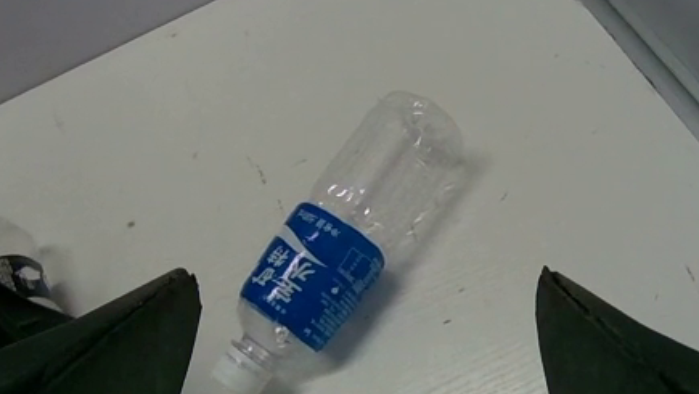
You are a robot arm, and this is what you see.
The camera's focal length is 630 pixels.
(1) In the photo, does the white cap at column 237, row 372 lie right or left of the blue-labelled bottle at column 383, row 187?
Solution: Left.
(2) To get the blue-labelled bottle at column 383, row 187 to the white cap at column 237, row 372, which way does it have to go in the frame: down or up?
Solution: Down.
